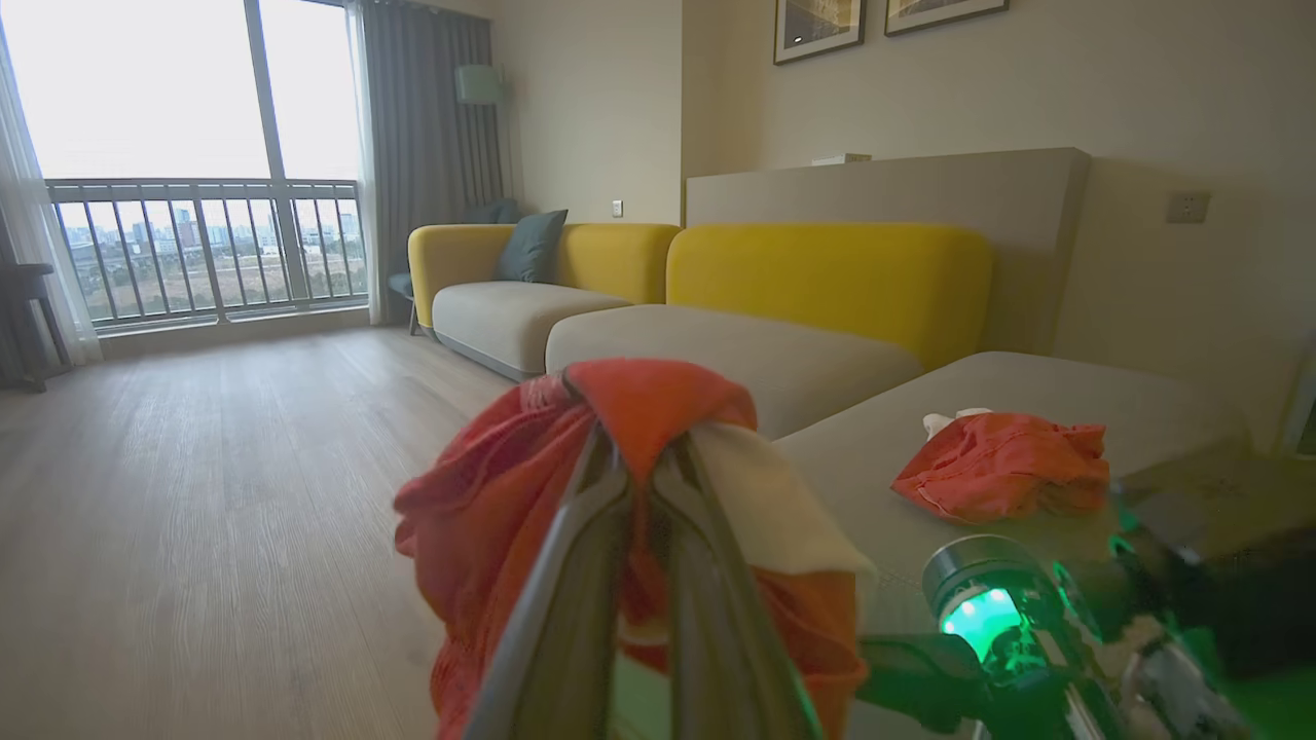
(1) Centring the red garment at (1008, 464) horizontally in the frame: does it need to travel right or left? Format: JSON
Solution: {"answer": "left"}
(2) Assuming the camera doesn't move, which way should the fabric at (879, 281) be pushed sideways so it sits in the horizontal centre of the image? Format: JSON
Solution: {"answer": "left"}
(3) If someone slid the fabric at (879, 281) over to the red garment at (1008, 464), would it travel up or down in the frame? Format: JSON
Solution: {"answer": "down"}
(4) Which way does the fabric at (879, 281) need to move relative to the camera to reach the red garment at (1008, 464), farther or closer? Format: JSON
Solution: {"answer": "closer"}
